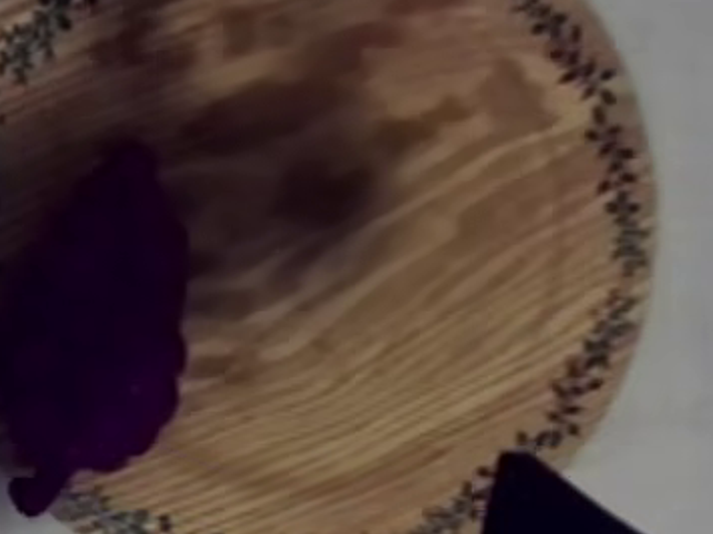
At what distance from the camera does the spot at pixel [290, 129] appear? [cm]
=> About 28.8 cm from the camera.
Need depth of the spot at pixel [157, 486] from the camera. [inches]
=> That's 11.2 in.
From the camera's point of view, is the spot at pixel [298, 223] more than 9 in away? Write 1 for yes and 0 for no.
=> 1
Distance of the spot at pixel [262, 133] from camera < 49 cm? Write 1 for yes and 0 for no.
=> 1
